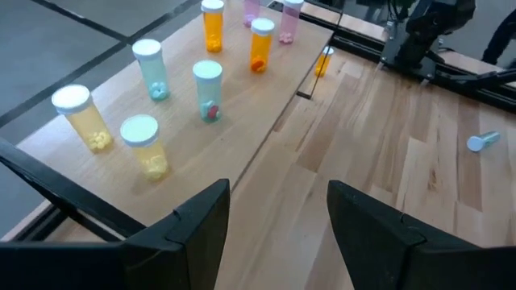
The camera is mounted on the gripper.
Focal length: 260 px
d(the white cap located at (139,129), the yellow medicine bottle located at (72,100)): 6.1 centimeters
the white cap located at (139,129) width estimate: 2.7 centimeters
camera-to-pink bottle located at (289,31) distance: 37.5 centimeters
